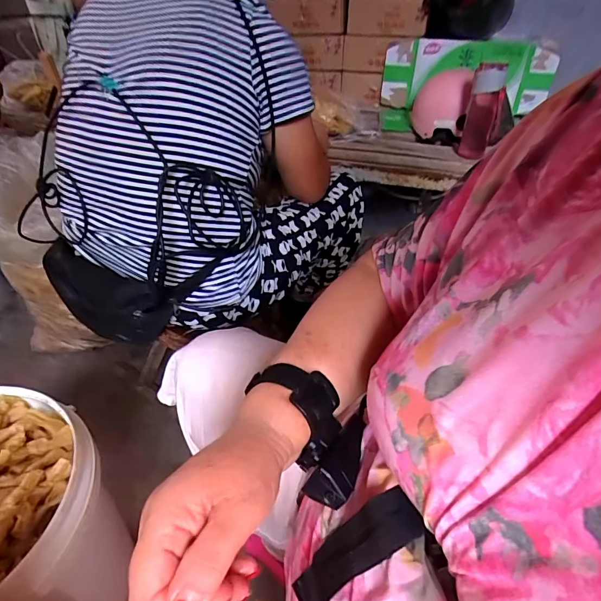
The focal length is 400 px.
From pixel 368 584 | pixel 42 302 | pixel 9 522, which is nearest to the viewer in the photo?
pixel 368 584

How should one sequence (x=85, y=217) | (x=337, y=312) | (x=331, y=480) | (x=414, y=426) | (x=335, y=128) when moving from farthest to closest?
(x=335, y=128), (x=85, y=217), (x=337, y=312), (x=331, y=480), (x=414, y=426)

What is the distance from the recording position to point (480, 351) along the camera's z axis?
0.647 ft

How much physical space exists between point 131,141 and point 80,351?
0.678m

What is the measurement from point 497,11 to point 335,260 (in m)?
1.160

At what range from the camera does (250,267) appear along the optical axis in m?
0.694

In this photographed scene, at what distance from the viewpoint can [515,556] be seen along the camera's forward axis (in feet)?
0.540

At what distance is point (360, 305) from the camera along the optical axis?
0.341m

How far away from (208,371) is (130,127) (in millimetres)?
344

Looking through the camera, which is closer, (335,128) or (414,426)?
(414,426)

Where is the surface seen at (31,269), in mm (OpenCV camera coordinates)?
(-557, -63, 824)

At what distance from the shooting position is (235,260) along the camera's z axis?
2.156 ft

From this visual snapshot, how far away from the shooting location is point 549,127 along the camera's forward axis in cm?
21.9

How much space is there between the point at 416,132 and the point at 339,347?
45.31 inches

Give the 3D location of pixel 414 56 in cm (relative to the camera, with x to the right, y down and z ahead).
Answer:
(41.5, -88.7, 144.7)

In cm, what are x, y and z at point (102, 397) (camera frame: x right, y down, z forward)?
(-46.3, 22.6, 93.0)

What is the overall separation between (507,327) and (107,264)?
2.041 feet

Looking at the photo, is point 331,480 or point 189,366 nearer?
point 331,480

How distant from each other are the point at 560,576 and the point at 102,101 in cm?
63.8

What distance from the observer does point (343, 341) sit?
31.6 centimetres

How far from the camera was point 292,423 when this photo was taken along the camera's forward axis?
0.883 feet

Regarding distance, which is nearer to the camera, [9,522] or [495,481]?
[495,481]

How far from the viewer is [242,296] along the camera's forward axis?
0.693 m
